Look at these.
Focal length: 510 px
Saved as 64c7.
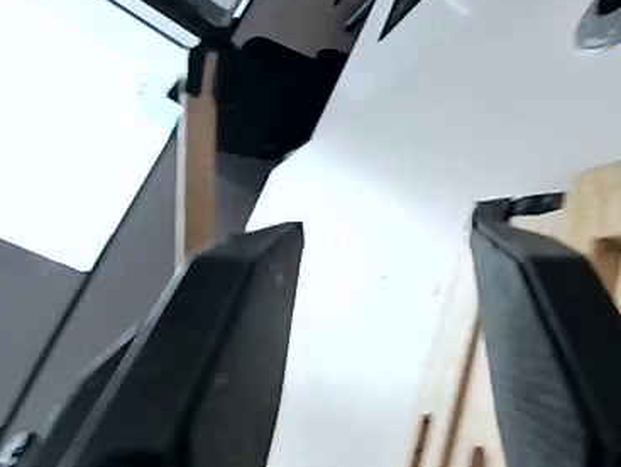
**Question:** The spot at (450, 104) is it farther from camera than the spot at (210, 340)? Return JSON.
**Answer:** {"estimate": true}

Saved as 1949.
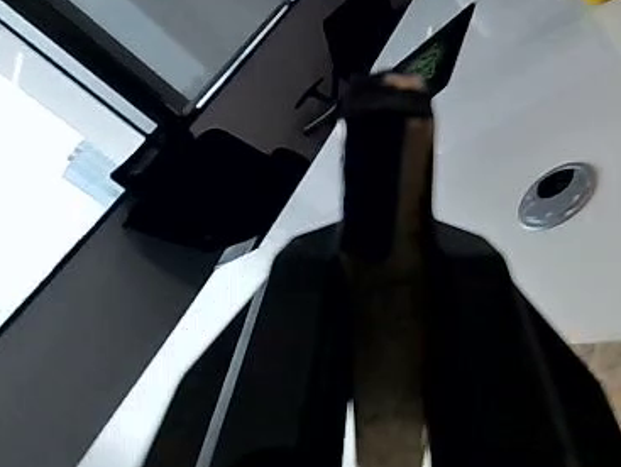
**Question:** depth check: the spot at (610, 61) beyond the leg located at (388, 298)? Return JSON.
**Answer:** {"estimate": true}

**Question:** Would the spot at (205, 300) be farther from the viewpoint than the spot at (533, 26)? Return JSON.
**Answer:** {"estimate": true}

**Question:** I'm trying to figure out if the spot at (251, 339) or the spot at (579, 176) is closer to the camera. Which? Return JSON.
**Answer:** {"estimate": "spot at (251, 339)"}

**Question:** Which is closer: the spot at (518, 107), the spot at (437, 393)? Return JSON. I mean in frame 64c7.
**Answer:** {"estimate": "spot at (437, 393)"}

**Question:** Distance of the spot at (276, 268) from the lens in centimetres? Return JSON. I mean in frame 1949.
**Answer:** {"estimate_cm": 7.9}

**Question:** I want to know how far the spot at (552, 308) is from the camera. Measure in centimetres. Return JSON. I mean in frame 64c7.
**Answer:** {"estimate_cm": 6.3}

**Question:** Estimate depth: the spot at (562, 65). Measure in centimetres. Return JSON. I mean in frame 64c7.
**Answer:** {"estimate_cm": 30.0}

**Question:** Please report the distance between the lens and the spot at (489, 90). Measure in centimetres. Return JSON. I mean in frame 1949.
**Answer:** {"estimate_cm": 56.1}

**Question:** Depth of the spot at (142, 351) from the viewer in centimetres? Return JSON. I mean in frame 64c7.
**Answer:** {"estimate_cm": 6.6}

